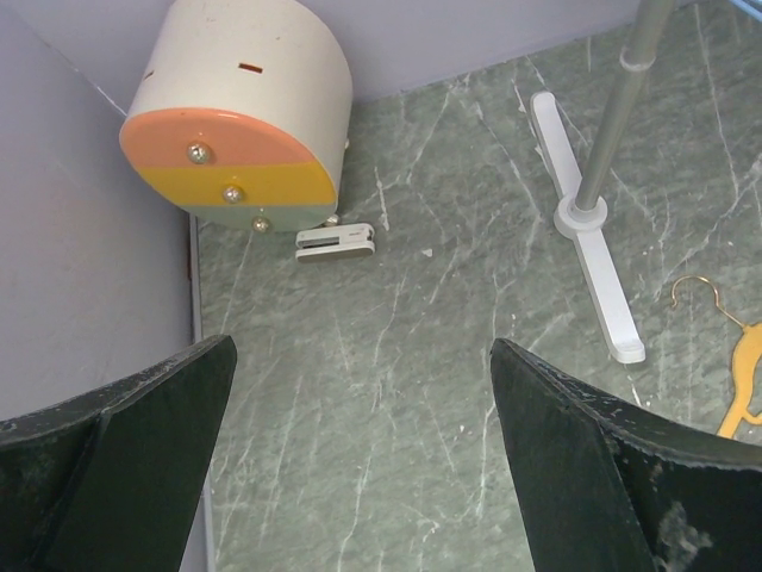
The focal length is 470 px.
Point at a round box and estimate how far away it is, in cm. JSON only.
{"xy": [236, 124], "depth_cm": 43.4}
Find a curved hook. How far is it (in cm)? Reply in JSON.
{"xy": [681, 279], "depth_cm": 53.5}
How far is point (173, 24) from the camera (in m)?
0.489
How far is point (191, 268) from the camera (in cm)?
68.1
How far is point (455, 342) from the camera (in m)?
0.564
